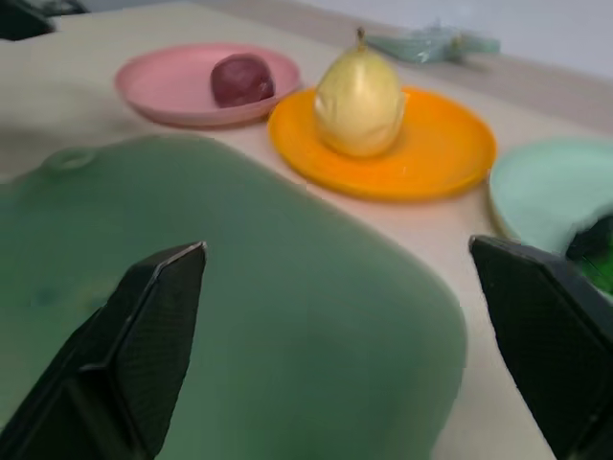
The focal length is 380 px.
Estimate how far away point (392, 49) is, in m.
0.547
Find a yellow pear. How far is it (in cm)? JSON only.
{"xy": [360, 98], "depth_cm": 28.1}
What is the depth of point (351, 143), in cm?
30.2
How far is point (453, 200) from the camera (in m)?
0.287
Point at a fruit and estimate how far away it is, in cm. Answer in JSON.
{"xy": [241, 79], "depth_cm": 35.0}
